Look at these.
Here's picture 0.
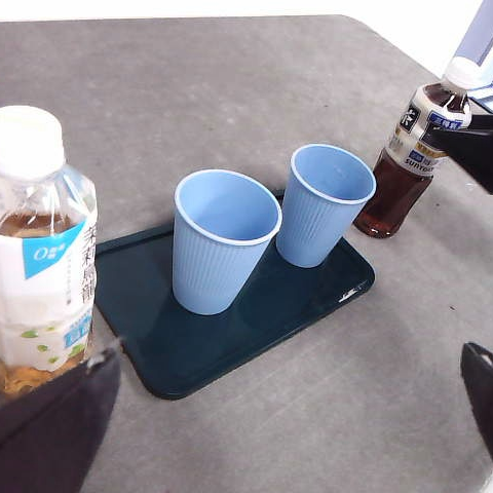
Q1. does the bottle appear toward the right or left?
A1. right

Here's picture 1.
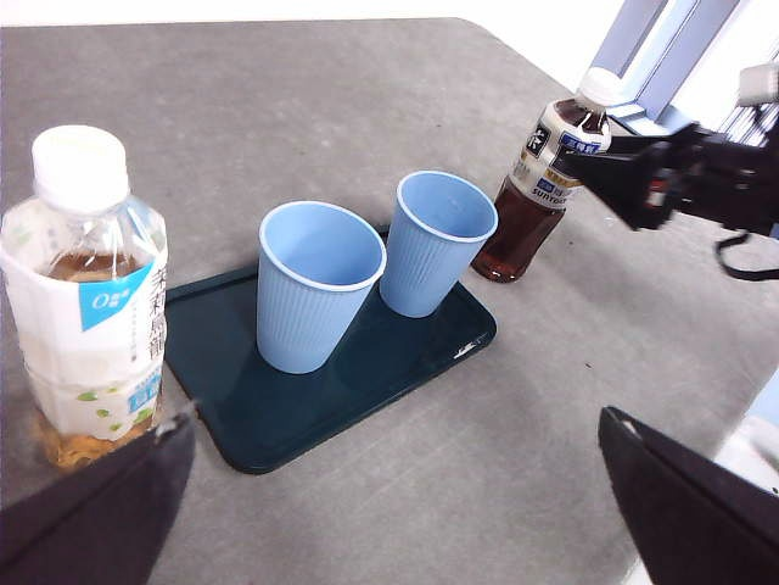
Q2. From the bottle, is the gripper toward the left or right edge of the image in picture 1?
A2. left

